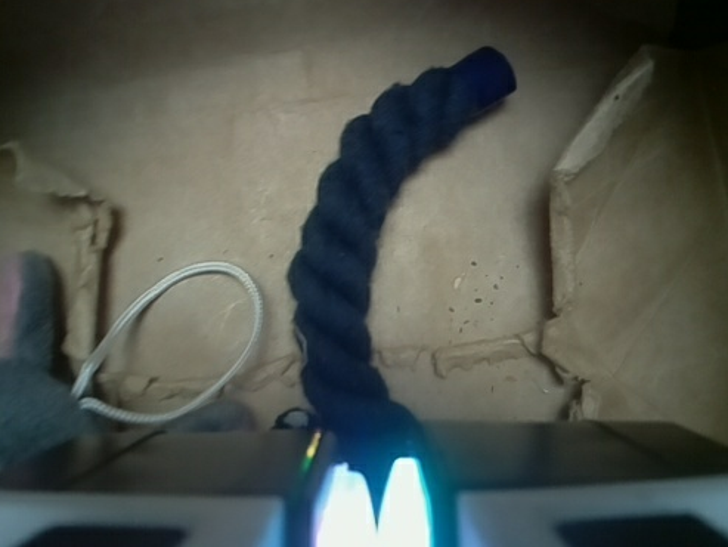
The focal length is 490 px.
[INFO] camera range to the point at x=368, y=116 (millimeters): 111
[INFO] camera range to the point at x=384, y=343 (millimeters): 112
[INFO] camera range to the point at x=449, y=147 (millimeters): 116
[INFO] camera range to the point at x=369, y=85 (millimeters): 115
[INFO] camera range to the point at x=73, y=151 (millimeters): 109
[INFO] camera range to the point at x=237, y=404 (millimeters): 106
